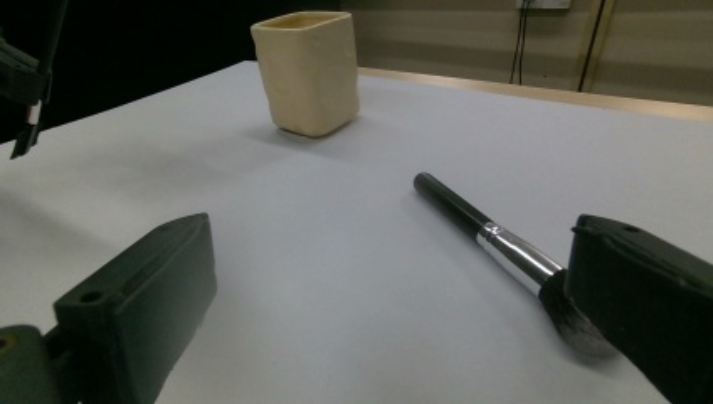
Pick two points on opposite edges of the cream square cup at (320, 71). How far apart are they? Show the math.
Physical size ~ 9.8 cm
Edges: (263, 84), (357, 64)
Apparent size = sqrt((357 - 263)**2 + (84 - 64)**2) = 96 px
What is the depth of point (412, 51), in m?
1.600
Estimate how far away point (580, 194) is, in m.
0.266
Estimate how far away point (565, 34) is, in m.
1.263
